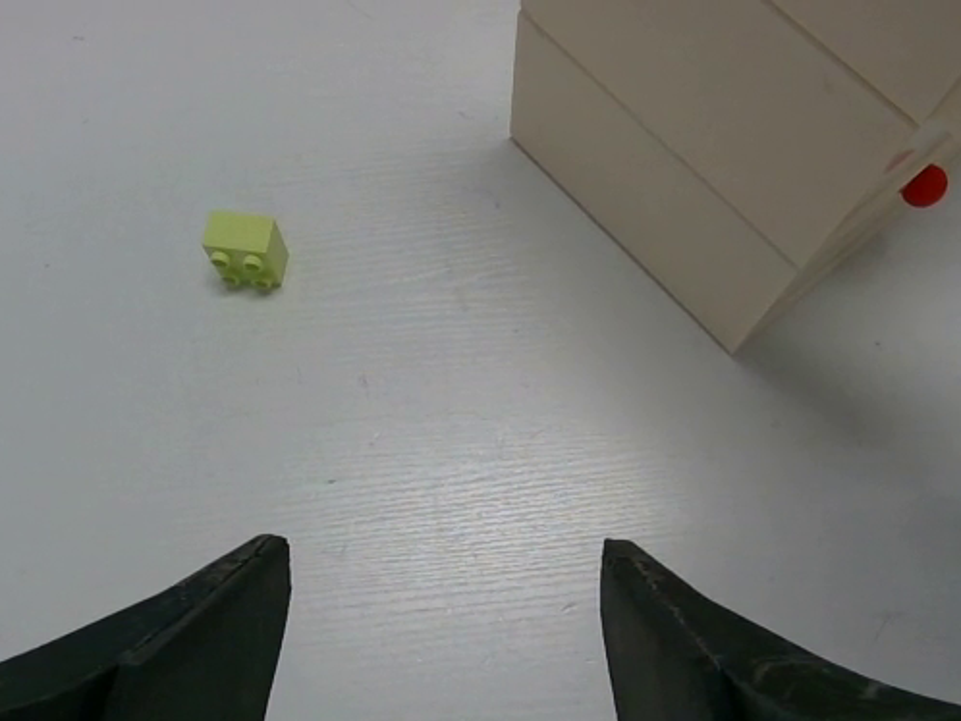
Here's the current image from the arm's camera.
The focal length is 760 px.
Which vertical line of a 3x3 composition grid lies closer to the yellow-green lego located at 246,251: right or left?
left
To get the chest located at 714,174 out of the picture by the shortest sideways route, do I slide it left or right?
right
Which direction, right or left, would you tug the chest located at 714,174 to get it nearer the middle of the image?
left
